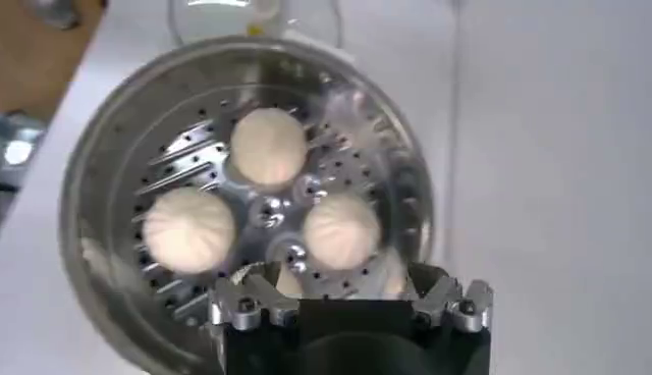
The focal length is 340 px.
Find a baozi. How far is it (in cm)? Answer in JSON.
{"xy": [267, 146], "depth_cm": 32.5}
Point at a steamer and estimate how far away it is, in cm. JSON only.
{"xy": [103, 164], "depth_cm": 27.9}
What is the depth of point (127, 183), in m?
0.309
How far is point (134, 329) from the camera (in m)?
0.255
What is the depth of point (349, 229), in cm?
31.6
